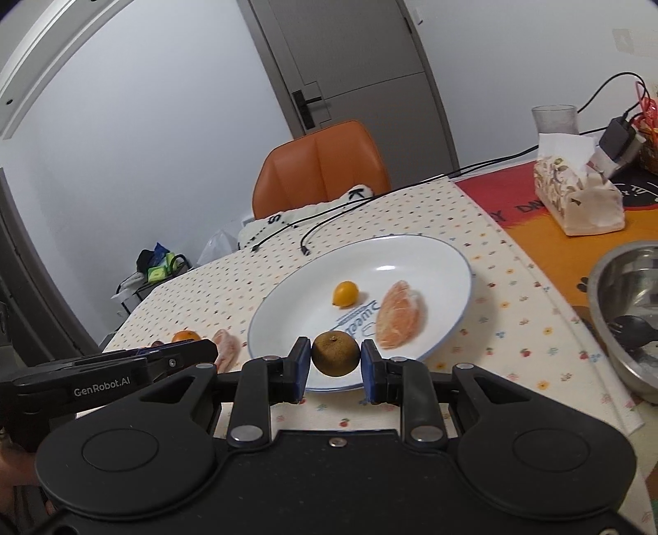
Hey, how wide's the yellow fruit at (346, 294)?
[A] 2.5cm [B] 4.9cm [C] 1.3cm
=> [A] 2.5cm
How far does the yellow fruit at (346, 294) lie from the point of view of this shot?
[A] 21.7cm [B] 10.9cm [C] 30.7cm [D] 15.3cm
=> [C] 30.7cm
Which of the peeled pomelo segment at (398, 316) and the white plate is at the front, depth-wise?
[A] the white plate [B] the peeled pomelo segment
=> [B] the peeled pomelo segment
what's the real distance the yellow fruit at (346, 294) to the peeled pomelo segment at (398, 316)
[A] 7.6cm [B] 14.2cm
=> [A] 7.6cm
